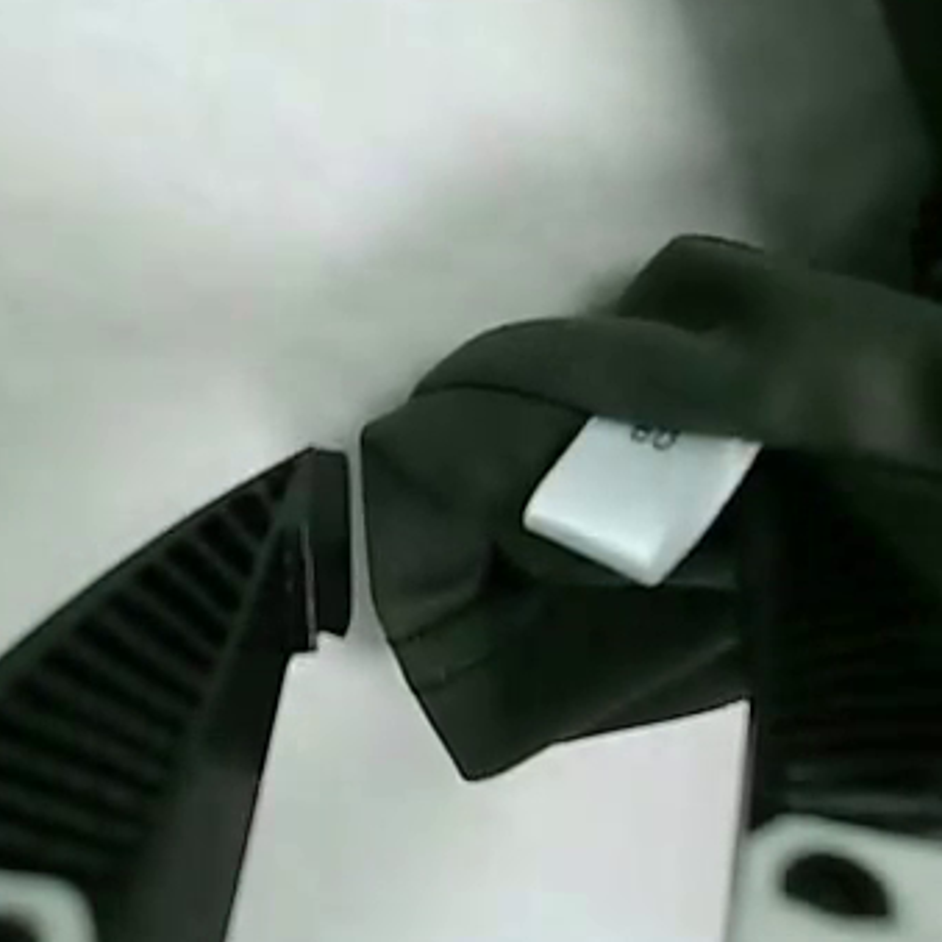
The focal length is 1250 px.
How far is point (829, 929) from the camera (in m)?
0.07
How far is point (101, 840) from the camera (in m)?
0.08
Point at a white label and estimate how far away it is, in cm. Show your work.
Location: (637, 490)
Edge pixels: (569, 450), (713, 522)
Apparent size = √((713 - 569)² + (522 - 450)²) = 161 px
Physical size ≈ 1.5 cm
Distance from the camera = focal length · physical size / apparent size = 1250 · 1.5 / 161 = 11.6 cm
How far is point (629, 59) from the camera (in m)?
0.14
